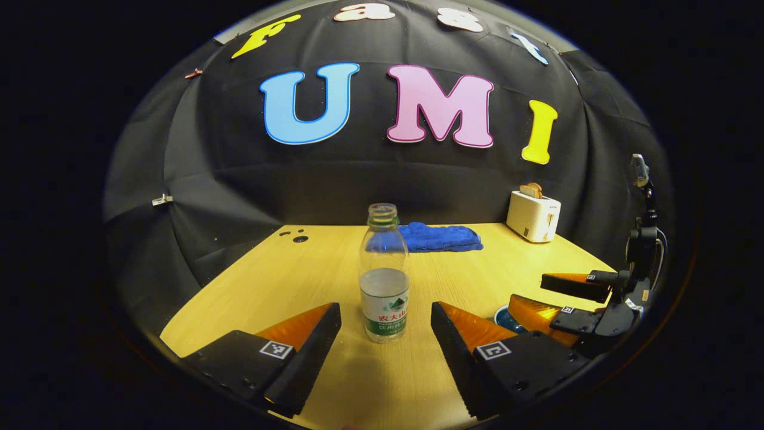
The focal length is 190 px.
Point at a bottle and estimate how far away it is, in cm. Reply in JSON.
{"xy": [383, 278], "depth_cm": 18.4}
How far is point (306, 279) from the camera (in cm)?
38.8
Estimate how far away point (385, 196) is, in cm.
62.0
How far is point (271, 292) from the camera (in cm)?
33.1
